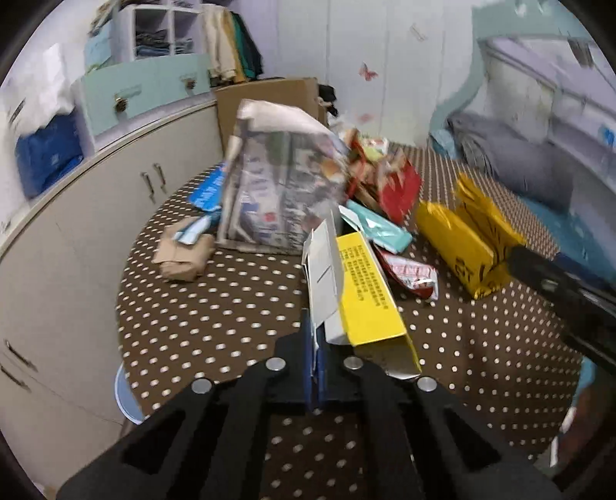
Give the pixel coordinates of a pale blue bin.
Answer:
(125, 396)

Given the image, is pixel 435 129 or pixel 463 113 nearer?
pixel 463 113

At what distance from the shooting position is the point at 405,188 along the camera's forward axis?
0.743 ft

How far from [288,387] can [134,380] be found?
121mm

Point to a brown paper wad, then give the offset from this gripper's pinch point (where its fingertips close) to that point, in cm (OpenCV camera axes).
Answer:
[185,257], offset (-9.7, -3.4, 3.8)

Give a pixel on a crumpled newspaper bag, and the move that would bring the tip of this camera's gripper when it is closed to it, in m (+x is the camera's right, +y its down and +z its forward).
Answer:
(281, 184), offset (-0.023, -0.095, 0.061)

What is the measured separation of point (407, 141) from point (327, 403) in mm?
1847

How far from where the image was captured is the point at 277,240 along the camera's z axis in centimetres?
18.7

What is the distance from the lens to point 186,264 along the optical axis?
0.17 metres

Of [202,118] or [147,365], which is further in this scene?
[202,118]

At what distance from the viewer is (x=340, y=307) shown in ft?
0.31

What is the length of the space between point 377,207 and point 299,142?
8.8 cm

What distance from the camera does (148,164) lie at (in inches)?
25.20

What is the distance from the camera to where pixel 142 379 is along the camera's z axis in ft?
0.36

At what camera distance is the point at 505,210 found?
247mm

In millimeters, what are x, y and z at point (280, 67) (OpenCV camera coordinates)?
(-199, -1335, 1265)

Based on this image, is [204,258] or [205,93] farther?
[205,93]

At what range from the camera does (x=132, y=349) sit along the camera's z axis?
12.5 cm

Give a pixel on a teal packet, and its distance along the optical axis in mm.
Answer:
[377,227], 189 mm

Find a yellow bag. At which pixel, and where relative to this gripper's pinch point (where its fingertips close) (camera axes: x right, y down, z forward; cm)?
[466, 238], offset (10.8, -4.8, 0.6)

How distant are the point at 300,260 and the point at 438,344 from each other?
0.12 metres

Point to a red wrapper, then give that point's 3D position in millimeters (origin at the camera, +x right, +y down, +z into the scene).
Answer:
(397, 188), at (87, -68, 217)

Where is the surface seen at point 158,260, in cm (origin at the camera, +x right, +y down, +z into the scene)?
(-12.6, 0.2, 16.9)
